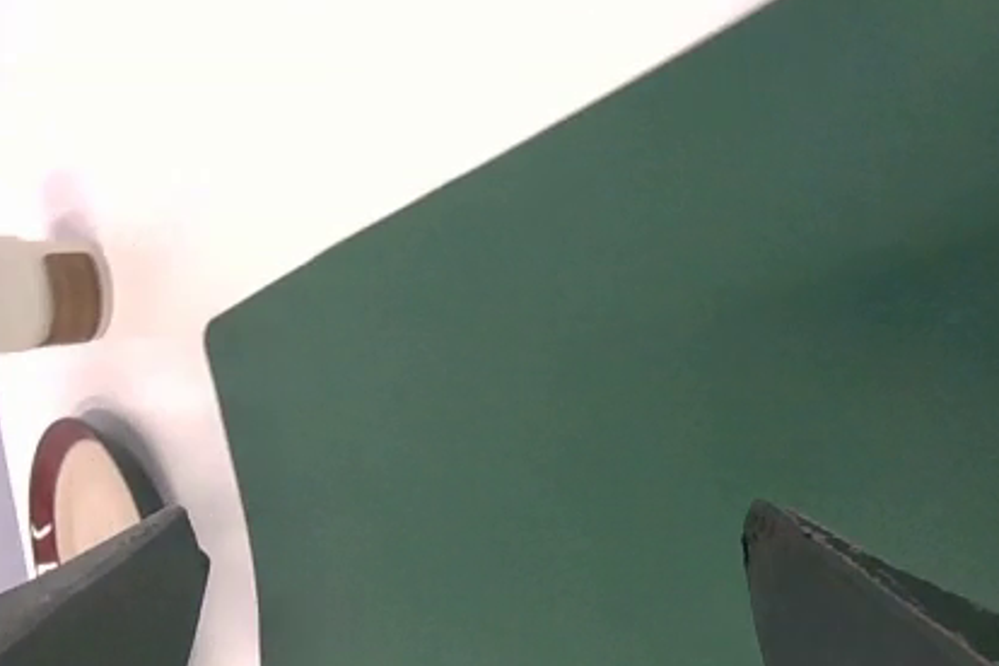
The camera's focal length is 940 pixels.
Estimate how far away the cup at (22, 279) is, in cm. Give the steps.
Physical size ~ 6.5 cm
Opposite edges: (22, 240), (22, 348)
Apparent size = 348 - 240 = 108 px
Depth = focal length * physical size / apparent size = 940 * 6.5 / 108 = 56.6 cm
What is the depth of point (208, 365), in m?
0.514
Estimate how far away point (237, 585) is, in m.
0.522
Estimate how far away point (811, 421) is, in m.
0.272
